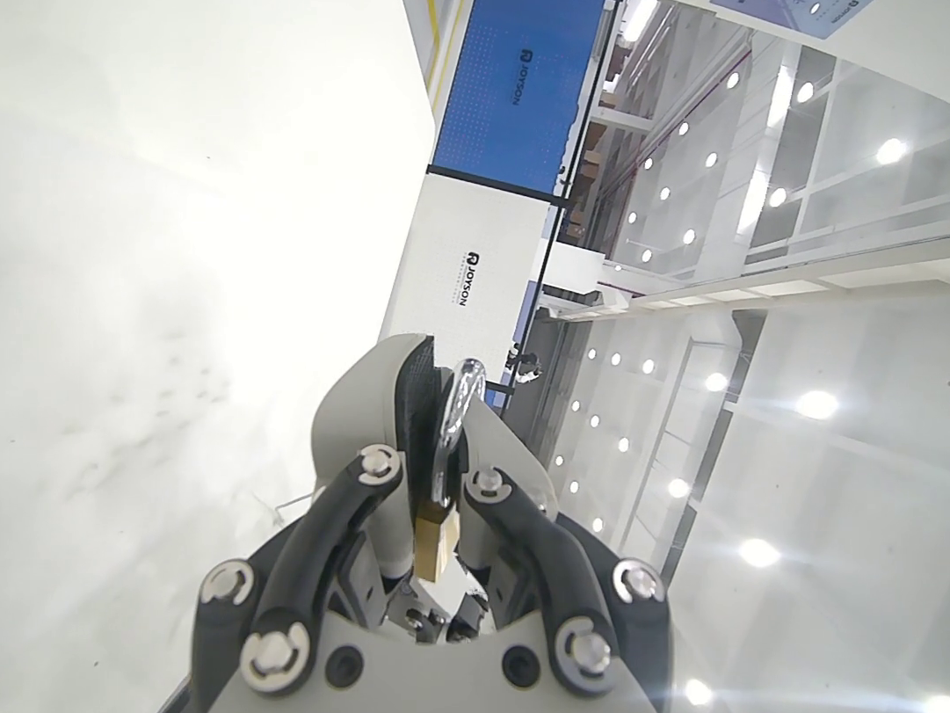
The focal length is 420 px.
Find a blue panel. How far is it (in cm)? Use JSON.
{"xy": [511, 90], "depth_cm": 292.2}
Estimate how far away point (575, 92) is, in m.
2.869
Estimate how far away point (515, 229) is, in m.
3.101
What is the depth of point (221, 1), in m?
0.159
